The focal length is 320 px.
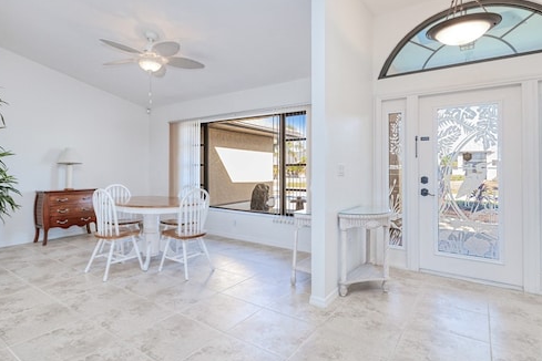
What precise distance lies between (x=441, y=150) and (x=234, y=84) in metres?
2.88

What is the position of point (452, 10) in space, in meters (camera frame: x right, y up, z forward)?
(1.83, 1.74, 3.28)

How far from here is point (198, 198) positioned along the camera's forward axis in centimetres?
360

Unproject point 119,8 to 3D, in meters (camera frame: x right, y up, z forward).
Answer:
(-1.60, 1.81, 3.08)

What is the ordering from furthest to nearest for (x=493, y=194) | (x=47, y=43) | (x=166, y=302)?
(x=47, y=43)
(x=493, y=194)
(x=166, y=302)

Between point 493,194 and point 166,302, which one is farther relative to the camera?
point 493,194

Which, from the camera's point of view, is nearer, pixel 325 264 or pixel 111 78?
pixel 325 264

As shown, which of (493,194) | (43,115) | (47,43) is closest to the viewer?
(493,194)

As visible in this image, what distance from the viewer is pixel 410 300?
9.55ft

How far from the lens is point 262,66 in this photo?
4.11 meters

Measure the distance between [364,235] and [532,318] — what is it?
1.44 meters

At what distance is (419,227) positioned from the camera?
143 inches

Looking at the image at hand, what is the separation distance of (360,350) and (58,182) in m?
5.03

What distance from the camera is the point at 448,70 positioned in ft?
11.0

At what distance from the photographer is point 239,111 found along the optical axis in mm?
4959

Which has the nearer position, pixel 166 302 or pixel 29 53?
pixel 166 302

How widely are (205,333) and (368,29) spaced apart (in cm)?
346

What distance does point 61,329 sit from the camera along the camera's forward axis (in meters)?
2.21

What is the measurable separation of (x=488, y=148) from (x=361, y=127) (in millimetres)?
1194

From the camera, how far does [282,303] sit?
108 inches

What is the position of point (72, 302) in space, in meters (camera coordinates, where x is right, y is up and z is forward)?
(-1.69, -1.03, 2.63)

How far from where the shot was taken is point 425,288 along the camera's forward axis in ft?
10.5

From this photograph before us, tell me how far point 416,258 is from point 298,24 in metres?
2.81
